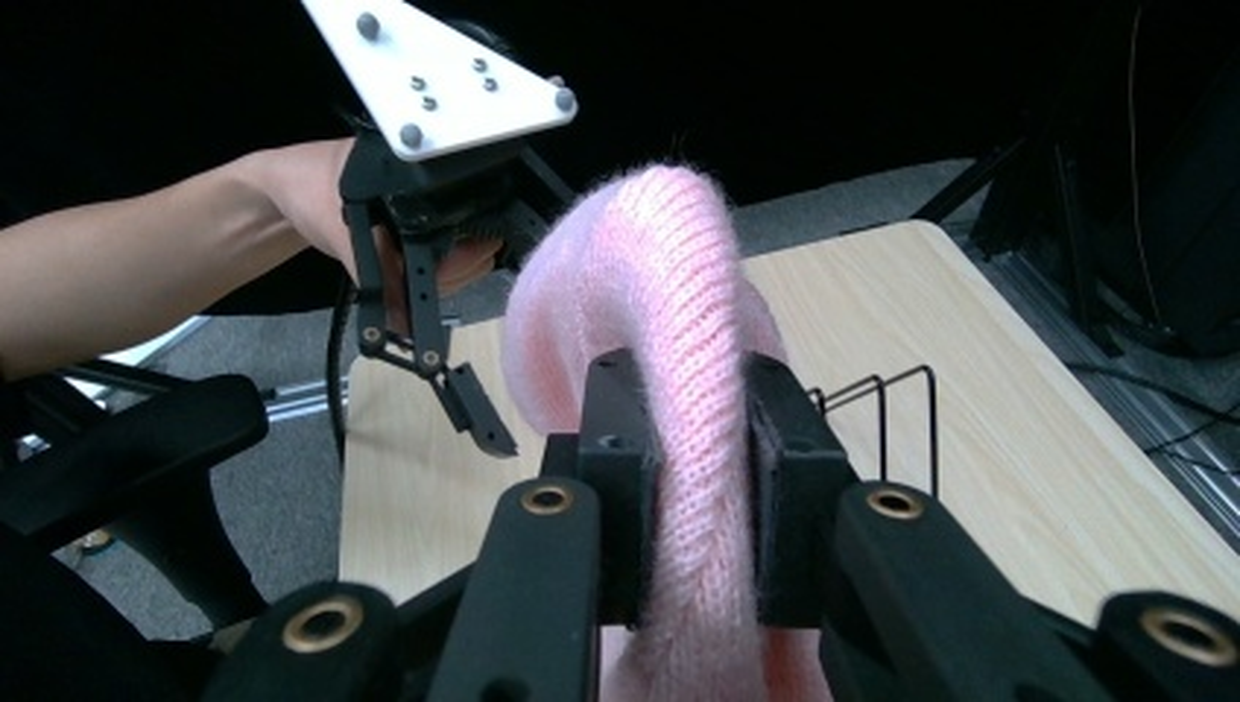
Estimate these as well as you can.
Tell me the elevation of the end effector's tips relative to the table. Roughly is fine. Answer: 14 inches
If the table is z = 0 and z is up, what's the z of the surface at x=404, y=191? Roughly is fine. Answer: 12 inches
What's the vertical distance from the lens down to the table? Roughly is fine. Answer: 17 inches
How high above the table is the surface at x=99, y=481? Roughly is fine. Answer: 2 inches
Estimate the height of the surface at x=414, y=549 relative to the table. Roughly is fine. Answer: 0 inches
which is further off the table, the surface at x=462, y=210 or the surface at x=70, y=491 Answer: The surface at x=462, y=210
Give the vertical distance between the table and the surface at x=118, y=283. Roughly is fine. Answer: 8 inches
